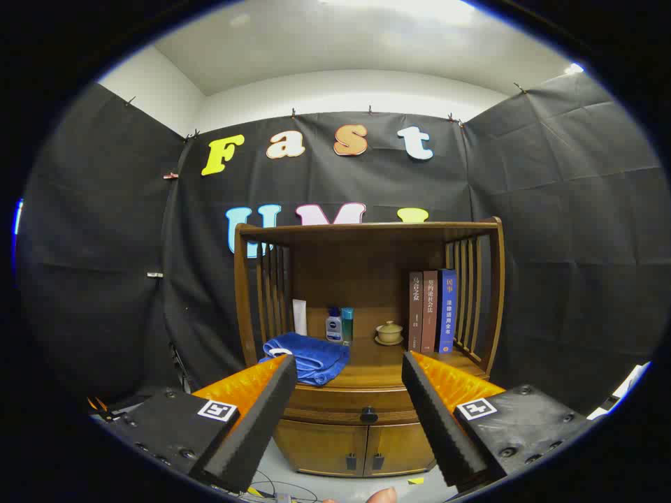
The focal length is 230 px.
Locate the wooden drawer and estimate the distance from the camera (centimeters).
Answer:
(360, 404), 37.9 centimeters

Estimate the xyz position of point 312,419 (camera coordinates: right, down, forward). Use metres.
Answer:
(-0.062, 0.434, 0.381)

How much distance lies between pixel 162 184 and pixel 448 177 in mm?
1810

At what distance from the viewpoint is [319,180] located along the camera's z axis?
4.008ft

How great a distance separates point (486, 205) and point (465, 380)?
1.269 m

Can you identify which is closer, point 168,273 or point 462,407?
point 462,407

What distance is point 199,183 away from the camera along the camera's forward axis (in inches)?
49.04

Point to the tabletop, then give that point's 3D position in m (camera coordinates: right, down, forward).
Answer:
(387, 367), at (0.126, 0.331, 0.494)

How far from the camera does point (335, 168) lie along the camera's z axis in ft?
4.027

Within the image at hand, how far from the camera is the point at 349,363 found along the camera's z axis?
1.748 feet

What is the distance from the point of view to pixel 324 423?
1.224 feet

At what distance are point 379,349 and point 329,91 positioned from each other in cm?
192.9

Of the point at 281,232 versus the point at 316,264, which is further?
the point at 316,264

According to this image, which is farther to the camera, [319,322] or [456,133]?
[456,133]

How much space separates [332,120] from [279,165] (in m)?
0.520

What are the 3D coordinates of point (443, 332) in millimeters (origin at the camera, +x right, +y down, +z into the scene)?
(287, 247, 529)

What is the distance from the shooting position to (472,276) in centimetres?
52.1

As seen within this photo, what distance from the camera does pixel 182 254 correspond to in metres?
1.155

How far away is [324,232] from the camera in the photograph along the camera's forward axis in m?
0.483
